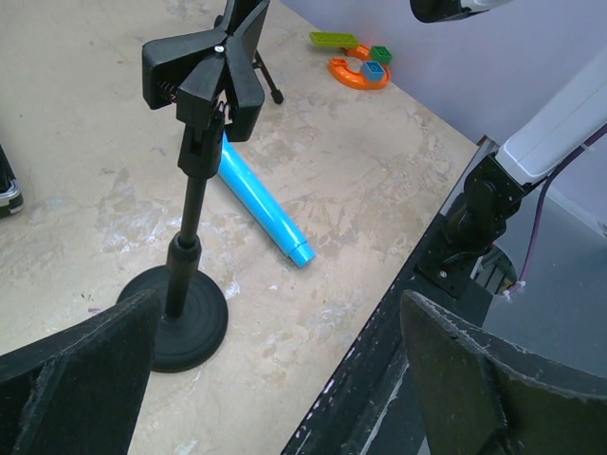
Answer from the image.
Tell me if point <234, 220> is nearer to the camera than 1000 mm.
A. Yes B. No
A
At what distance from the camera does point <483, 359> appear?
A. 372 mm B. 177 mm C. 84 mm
C
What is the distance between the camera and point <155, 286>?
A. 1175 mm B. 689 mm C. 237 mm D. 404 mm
D
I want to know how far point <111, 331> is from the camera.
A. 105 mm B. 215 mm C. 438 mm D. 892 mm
A
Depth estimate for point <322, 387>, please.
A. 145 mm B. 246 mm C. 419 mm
C
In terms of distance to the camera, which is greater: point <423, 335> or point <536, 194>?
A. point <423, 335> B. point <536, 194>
B
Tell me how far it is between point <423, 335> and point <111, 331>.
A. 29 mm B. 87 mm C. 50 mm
B
